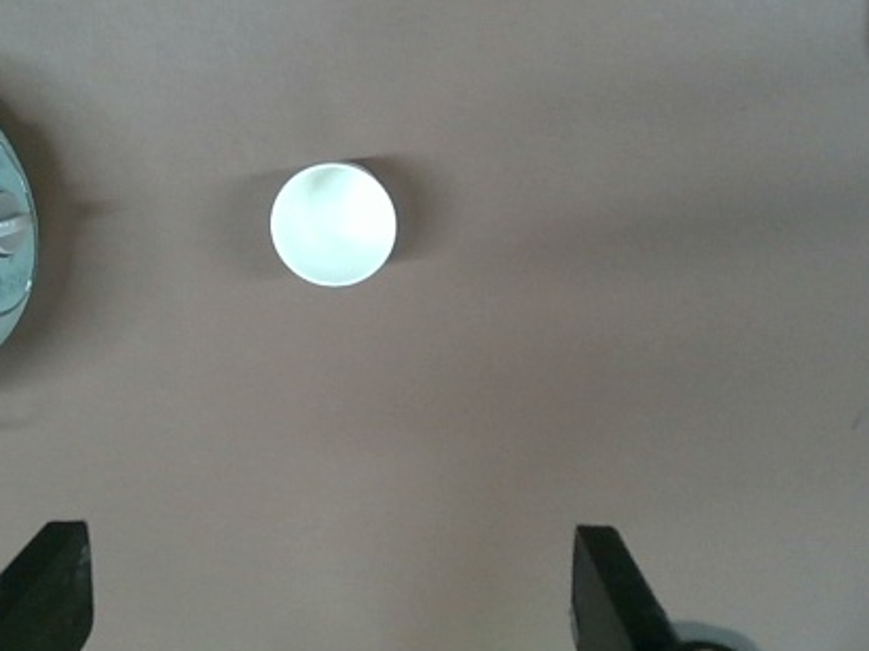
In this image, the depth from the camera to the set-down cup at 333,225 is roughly 50.7 centimeters.
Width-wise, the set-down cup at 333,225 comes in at 7.9 centimeters.
